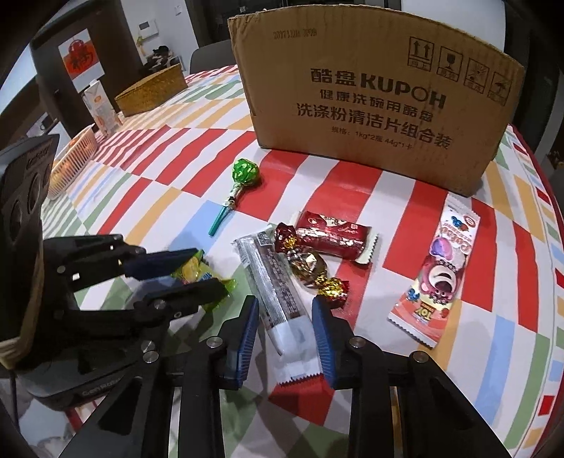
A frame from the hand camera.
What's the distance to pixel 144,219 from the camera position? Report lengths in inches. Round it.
around 8 in
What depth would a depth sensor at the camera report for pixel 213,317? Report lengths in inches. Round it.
around 5 in
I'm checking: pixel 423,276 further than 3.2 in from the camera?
yes
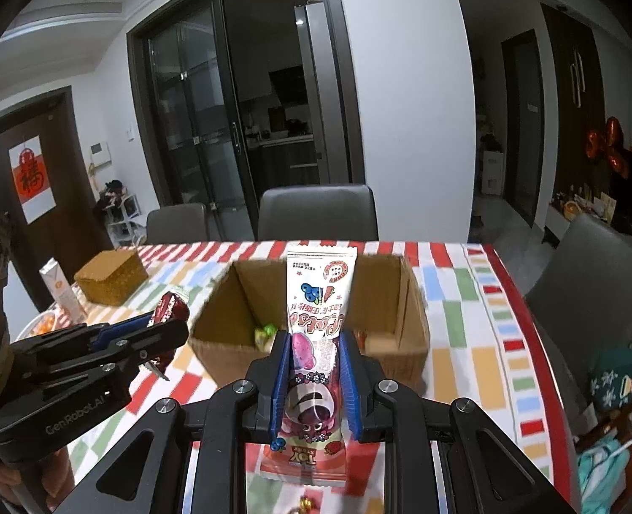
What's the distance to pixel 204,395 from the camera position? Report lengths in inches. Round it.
around 13 in
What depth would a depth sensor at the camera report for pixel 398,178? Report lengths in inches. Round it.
around 50 in
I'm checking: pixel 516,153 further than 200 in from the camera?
no
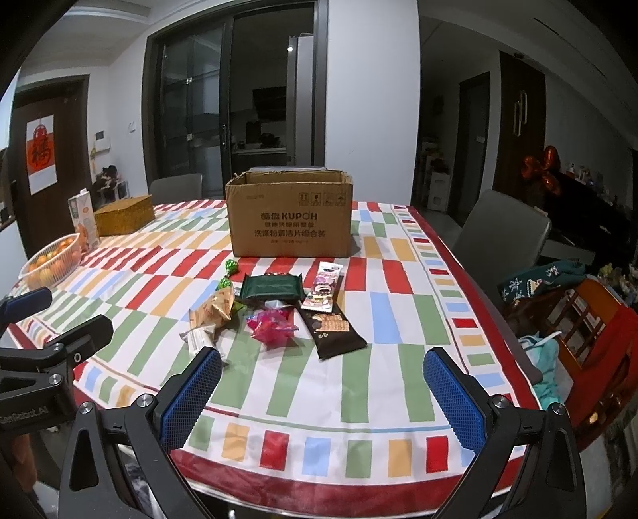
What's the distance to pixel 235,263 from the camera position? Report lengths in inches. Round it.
around 17 in
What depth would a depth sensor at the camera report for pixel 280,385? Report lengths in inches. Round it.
around 10 in
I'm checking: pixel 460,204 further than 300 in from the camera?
no
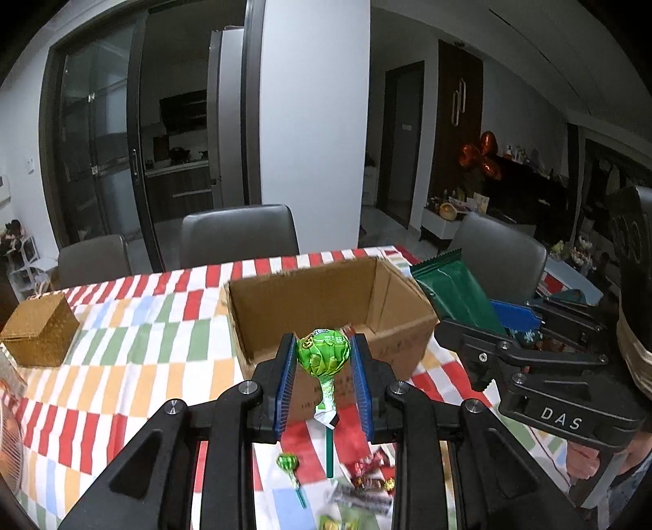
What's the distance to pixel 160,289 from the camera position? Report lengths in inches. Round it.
around 21 in
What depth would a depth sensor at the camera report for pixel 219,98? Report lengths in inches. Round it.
around 44 in
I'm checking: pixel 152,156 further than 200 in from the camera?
no
